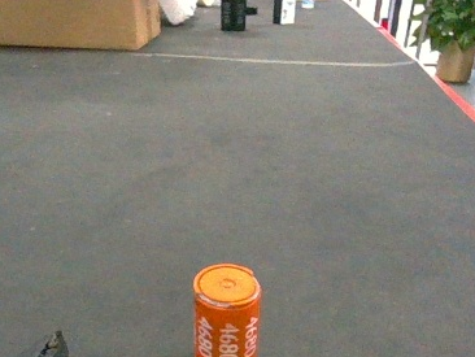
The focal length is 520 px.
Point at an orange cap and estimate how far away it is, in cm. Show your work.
Pixel: (225, 327)
Edge pixels: (195, 327), (258, 327)
Size in the image = 258 - 195 = 63 px
Real size ~ 4.3 cm
Depth = focal length * real size / size in the image = 520 * 4.3 / 63 = 35.5 cm
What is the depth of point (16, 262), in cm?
50.7
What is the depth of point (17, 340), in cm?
40.9
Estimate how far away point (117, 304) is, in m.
0.451
